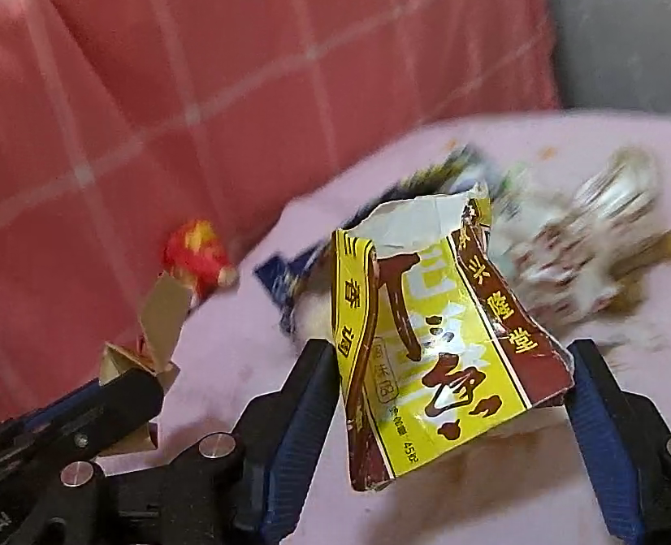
1. Let me know the depth of the surface at (617, 175). Report lengths in mm.
177 mm
2. What's the camera's distance to the surface at (300, 366)? Report lengths in mm.
111 mm
3. Let me know whether the surface at (638, 43) is farther from the camera than 300 mm.
yep
4. Report the depth value at the surface at (618, 485). Report lengths in mm.
71 mm
5. Estimate how far from the lens the surface at (80, 445) is. Report lengths in mm.
145 mm
6. What's the range from the camera to the surface at (645, 309)? Report lengths in mm.
164 mm
7. Depth of the surface at (376, 45) from the viewer? Report lengths in mm.
381 mm
